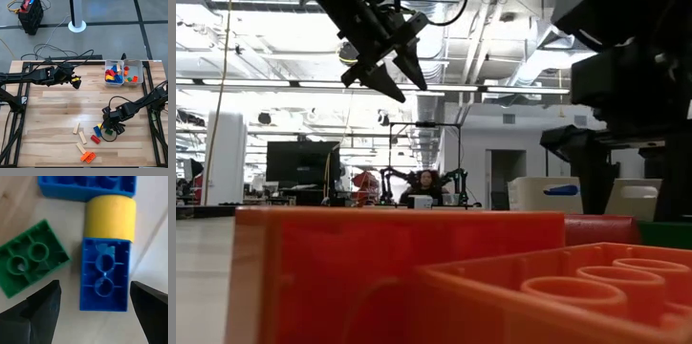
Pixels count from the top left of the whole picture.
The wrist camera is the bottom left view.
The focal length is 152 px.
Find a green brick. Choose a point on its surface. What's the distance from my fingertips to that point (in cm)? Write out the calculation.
Where the fingertips would meet: at (96, 286), depth ≈ 10.9 cm
Green brick: at (26, 257), depth ≈ 10.3 cm
Ahead = object depth - fingertip depth = 10.3 - 10.9 = -0.6 cm
Right of the fingertips ≈ -4.8 cm
Down from the fingertips ≈ -2.1 cm
Total distance = √(ahead² + right² + down²) = √((-0.6)² + (-4.8)² + (-2.1)²) = 5.3 cm
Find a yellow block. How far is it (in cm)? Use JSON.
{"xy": [110, 218], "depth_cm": 10.1}
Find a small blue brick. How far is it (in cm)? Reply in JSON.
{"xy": [104, 281], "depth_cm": 10.1}
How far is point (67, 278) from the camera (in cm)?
12.0
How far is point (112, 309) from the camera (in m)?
0.100
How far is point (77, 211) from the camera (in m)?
0.121
